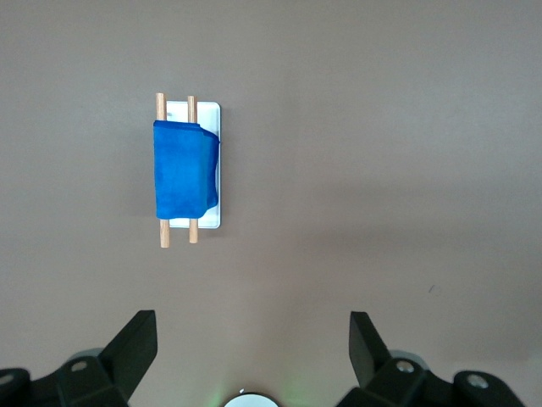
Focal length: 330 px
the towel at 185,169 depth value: 0.53 m
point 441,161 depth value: 0.65 m
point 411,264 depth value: 0.68 m
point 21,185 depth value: 0.64 m
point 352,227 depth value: 0.66 m
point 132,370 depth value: 0.13 m
